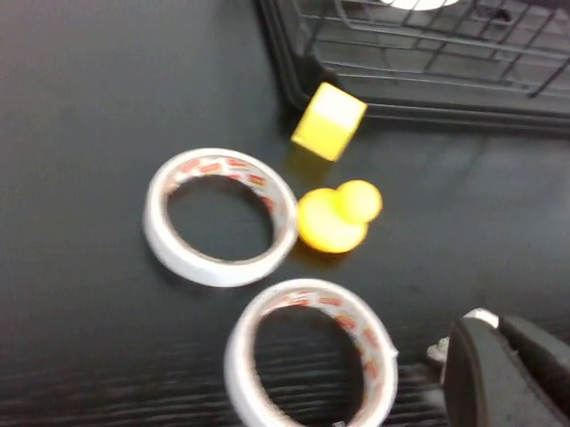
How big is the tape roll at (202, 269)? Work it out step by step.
Actual size ~ 9.6 cm
Edges: (143, 217), (295, 217)
Apparent size = 295 - 143 = 152 px
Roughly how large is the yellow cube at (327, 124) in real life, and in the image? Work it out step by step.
Actual size ~ 5.0 cm
Edges: (313, 151), (345, 92)
Apparent size = sqrt((345 - 313)**2 + (151 - 92)**2) = 67 px
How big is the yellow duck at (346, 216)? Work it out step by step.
Actual size ~ 5.5 cm
Edges: (298, 228), (380, 209)
Apparent size = sqrt((380 - 298)**2 + (228 - 209)**2) = 84 px
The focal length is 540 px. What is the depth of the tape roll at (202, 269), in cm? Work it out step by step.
Depth = focal length * actual size / apparent size = 540 * 9.6 / 152 = 34.1 cm
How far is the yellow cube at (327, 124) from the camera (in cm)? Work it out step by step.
Depth = focal length * actual size / apparent size = 540 * 5.0 / 67 = 40.3 cm
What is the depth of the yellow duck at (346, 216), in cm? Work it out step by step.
Depth = focal length * actual size / apparent size = 540 * 5.5 / 84 = 35.4 cm
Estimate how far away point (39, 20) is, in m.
0.41
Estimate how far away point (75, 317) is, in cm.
28.8
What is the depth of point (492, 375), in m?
0.09
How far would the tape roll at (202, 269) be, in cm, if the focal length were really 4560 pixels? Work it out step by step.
Depth = focal length * actual size / apparent size = 4560 * 9.6 / 152 = 288.0 cm
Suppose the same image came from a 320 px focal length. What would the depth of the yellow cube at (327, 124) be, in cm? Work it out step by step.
Depth = focal length * actual size / apparent size = 320 * 5.0 / 67 = 23.9 cm
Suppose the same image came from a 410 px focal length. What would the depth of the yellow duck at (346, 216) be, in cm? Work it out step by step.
Depth = focal length * actual size / apparent size = 410 * 5.5 / 84 = 26.8 cm
